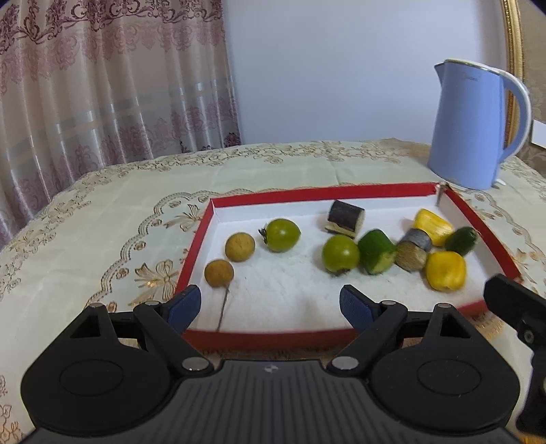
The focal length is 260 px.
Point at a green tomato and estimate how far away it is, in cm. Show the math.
Location: (281, 235)
Opposite edges: (266, 245), (295, 224)
Span in pixels = sqrt((295 - 266)^2 + (245 - 224)^2) = 36 px
Real span: about 3.5 cm
Depth = focal length * real span / span in pixels = 260 * 3.5 / 36 = 25.3 cm
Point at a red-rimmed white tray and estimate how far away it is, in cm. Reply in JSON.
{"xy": [283, 299], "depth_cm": 21.5}
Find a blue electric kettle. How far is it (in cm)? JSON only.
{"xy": [467, 154], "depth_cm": 34.0}
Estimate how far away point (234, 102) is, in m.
1.209
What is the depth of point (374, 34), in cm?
80.2
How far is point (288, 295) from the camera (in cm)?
21.8
